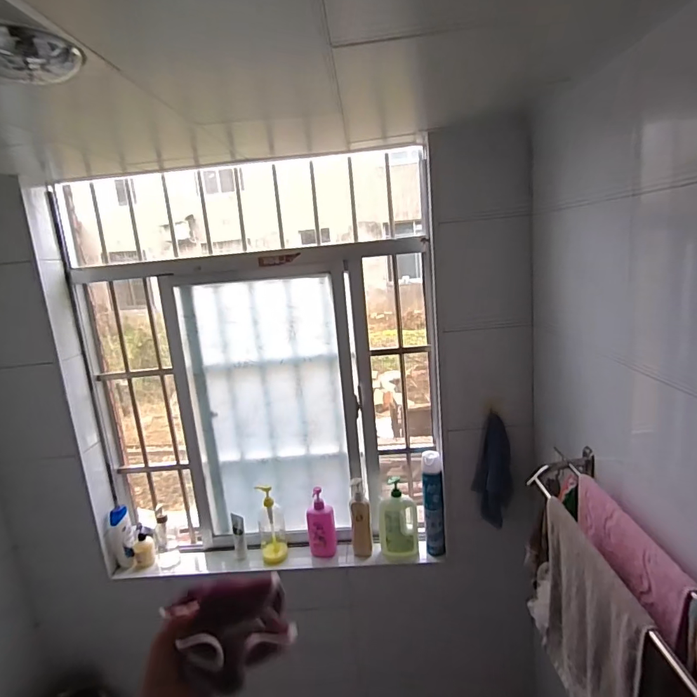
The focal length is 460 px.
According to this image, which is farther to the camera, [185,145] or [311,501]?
[311,501]

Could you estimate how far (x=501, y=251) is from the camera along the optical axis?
1.274 m

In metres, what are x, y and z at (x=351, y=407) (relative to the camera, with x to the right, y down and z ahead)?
(0.011, 0.195, 1.509)

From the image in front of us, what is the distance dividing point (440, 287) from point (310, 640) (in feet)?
4.690

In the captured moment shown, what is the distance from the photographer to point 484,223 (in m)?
1.239

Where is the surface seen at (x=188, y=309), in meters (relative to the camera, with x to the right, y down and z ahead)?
(-0.522, -0.127, 1.492)

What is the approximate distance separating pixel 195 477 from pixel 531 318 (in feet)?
4.032

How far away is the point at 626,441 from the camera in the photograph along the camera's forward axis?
2.887 feet

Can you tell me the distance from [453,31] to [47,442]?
1.640 metres

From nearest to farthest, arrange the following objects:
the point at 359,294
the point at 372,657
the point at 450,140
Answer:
the point at 450,140, the point at 359,294, the point at 372,657

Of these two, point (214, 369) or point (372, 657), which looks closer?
point (214, 369)

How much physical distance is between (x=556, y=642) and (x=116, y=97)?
1757 mm

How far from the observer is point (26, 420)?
1.444 meters

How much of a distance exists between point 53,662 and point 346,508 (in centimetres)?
110.2

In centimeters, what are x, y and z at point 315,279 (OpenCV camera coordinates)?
(-10.6, -22.0, 146.3)

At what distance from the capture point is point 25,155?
1.306 meters

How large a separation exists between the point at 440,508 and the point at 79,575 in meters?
1.238

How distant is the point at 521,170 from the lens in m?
1.175

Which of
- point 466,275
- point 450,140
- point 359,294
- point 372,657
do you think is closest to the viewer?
point 450,140

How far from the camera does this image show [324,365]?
5.004ft

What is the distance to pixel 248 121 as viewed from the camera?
1.380 meters

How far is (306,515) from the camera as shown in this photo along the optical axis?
154.6 centimetres

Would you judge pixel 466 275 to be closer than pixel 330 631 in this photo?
Yes
